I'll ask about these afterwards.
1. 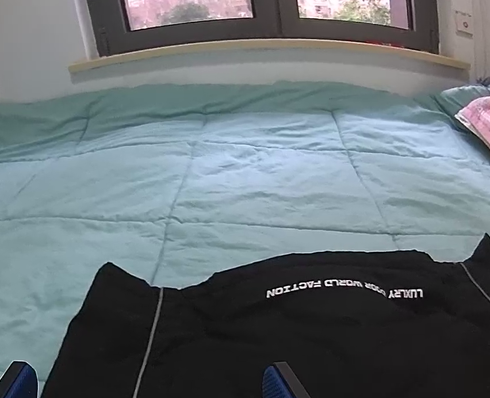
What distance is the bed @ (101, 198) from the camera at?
26.8 inches
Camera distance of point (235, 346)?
11.1 inches
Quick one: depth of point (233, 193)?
27.3 inches
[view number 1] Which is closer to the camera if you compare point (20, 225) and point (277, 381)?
point (277, 381)
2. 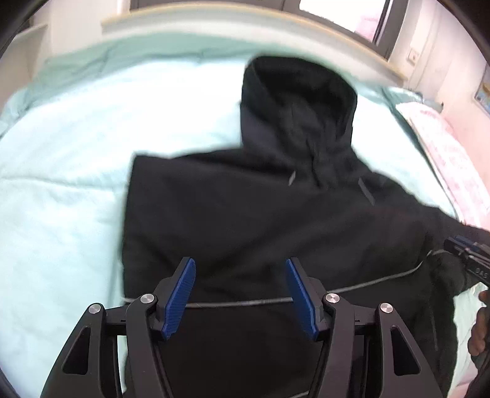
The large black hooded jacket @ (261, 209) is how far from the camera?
8.5 inches
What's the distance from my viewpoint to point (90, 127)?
10.6 inches
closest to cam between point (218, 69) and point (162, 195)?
point (162, 195)
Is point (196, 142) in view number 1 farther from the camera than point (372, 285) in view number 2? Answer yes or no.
yes
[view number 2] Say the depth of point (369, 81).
26.3 inches
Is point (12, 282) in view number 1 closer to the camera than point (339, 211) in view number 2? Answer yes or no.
no
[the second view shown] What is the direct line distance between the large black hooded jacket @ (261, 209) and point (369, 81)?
37.9 inches
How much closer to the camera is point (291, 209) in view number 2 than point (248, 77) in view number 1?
36.8 inches
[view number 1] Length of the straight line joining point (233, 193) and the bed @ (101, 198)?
10.4 inches
